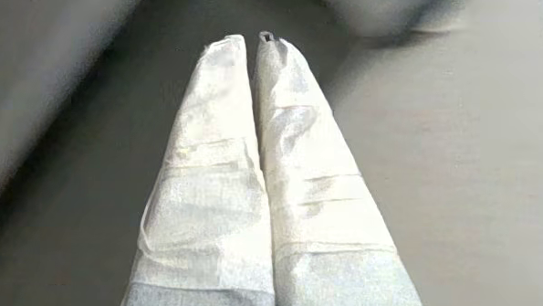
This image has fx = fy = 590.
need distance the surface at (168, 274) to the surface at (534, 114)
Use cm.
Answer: about 39.6cm
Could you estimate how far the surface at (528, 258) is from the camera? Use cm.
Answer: about 41.0cm
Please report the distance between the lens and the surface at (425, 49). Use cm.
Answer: about 45.0cm
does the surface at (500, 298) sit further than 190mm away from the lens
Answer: yep
